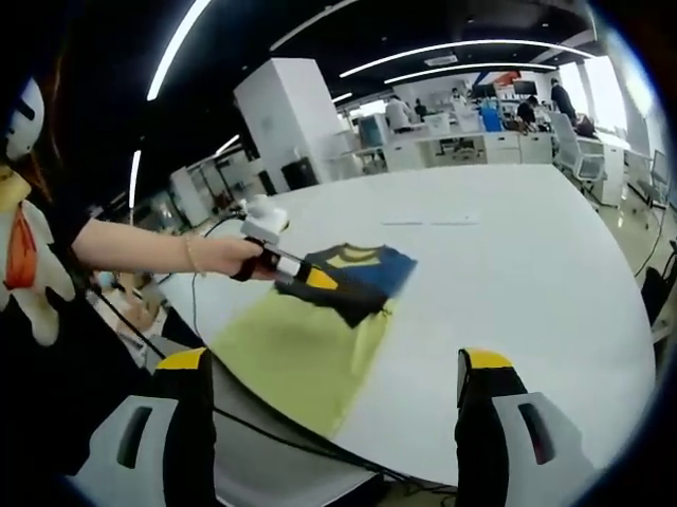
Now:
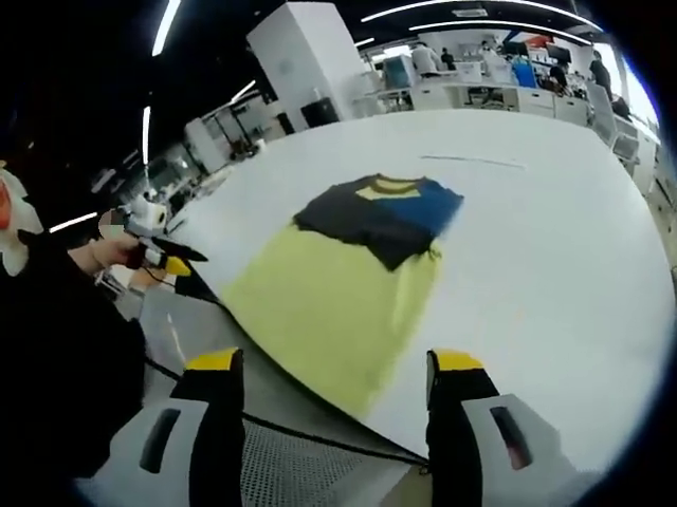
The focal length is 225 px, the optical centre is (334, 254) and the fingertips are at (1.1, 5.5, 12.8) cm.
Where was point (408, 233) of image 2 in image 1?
[367, 296]
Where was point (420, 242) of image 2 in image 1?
[376, 303]
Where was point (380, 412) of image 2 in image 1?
[345, 433]
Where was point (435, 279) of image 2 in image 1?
[386, 333]
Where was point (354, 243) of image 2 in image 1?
[324, 305]
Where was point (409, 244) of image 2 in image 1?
[368, 305]
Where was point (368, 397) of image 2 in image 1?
[334, 423]
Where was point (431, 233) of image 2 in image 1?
[385, 296]
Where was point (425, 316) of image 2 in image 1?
[379, 363]
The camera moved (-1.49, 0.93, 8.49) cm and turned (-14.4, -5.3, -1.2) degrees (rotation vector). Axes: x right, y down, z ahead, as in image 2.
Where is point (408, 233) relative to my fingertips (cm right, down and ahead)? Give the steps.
Same point in image 1: (367, 296)
Lens distortion: too large to triangulate
Depth by eye ≈ 33.5 cm
Right of the camera ≈ 11.5 cm
Down from the camera ≈ -3.2 cm
From the fingertips = (right, down, depth) − fingertips = (11.5, -3.2, 33.5) − (1.1, 5.5, 12.8) = (10.4, -8.7, 20.7) cm
Between the fingers? no
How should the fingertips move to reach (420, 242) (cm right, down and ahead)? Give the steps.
Same point in image 1: (376, 303)
Lens distortion: too large to triangulate
Depth by eye ≈ 31.1 cm
Right of the camera ≈ 12.5 cm
Down from the camera ≈ -1.8 cm
From the fingertips = (right, down, depth) − fingertips = (12.5, -1.8, 31.1) − (1.1, 5.5, 12.8) = (11.4, -7.3, 18.3) cm
Between the fingers? no
